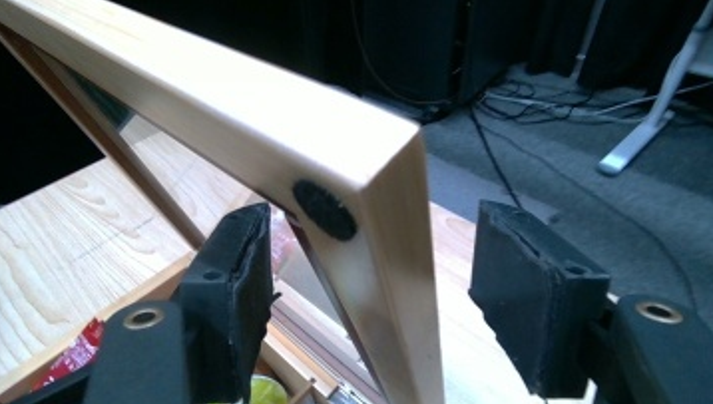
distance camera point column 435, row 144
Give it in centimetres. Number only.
167.5

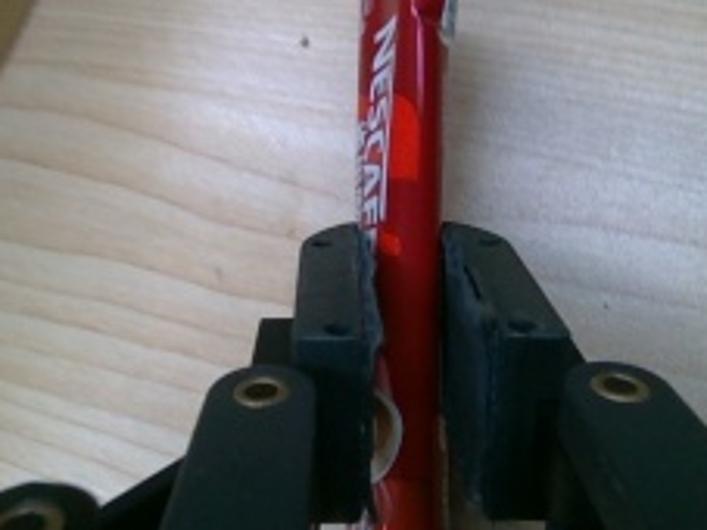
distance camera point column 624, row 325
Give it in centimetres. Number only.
11.7

